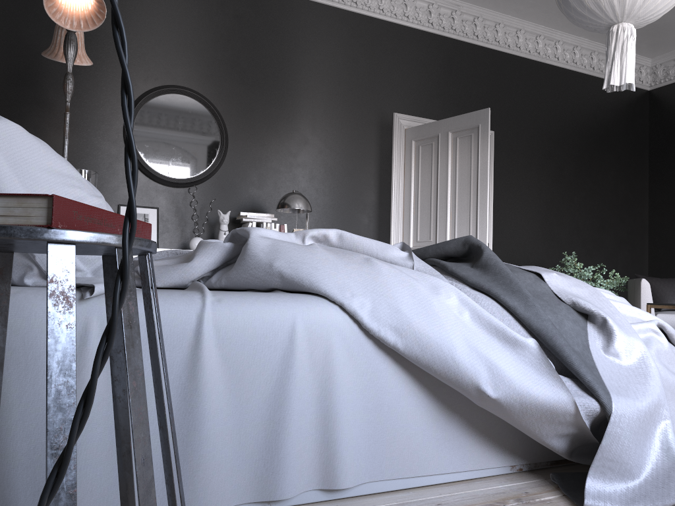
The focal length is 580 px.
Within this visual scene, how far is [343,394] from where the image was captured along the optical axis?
5.43ft

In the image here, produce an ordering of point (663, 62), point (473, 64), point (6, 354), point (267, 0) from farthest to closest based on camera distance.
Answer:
point (663, 62) > point (473, 64) > point (267, 0) > point (6, 354)

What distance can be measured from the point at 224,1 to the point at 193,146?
1.44 metres

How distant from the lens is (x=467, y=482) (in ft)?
6.08

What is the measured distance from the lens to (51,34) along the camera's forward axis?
4854mm

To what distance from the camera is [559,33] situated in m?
7.33

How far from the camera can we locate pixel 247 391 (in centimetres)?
155

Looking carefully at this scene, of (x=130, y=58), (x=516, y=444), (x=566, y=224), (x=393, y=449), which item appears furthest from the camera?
(x=566, y=224)

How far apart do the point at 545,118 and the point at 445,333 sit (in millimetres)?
6406

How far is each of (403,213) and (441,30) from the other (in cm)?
217

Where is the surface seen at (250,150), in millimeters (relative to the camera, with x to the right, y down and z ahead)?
(-831, -1094, 5600)

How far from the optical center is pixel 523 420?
1.71 metres

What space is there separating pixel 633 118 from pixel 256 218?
5.79 meters

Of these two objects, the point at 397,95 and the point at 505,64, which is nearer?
the point at 397,95

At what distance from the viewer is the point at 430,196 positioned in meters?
6.10

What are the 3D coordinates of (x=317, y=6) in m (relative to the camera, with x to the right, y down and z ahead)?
(-0.20, -2.63, 5.96)

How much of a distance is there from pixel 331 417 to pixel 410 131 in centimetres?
511

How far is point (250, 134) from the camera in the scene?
5598 mm

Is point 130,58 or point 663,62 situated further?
point 663,62

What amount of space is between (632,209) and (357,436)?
758 cm

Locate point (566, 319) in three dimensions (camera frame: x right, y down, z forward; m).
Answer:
(0.75, 0.18, 1.91)

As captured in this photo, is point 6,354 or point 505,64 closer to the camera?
point 6,354

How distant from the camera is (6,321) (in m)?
1.11
